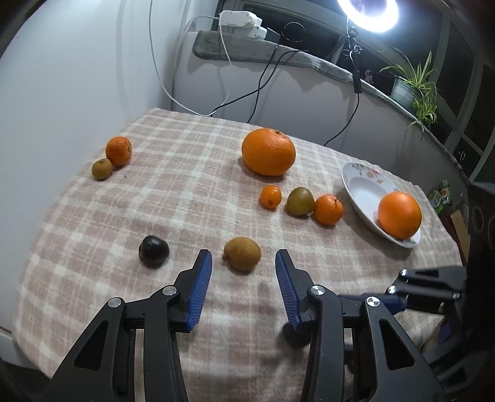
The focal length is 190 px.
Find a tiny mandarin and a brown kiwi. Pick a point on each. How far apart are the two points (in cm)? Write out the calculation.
Tiny mandarin: pixel (271, 196), depth ≈ 20.9 cm
Brown kiwi: pixel (242, 254), depth ≈ 14.3 cm
Gap across the image ≈ 5.6 cm
Depth gap = 20.9 - 14.3 = 6.6 cm
Straight-line distance = √(gap across the image² + depth gap²) = √(5.6² + 6.6²) = 8.7 cm
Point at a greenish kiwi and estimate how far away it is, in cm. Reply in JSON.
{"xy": [299, 201], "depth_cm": 20.6}
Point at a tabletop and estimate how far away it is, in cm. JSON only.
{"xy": [173, 192], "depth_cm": 19.8}
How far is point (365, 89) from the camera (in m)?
0.394
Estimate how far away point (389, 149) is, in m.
0.521
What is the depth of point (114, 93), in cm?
21.3
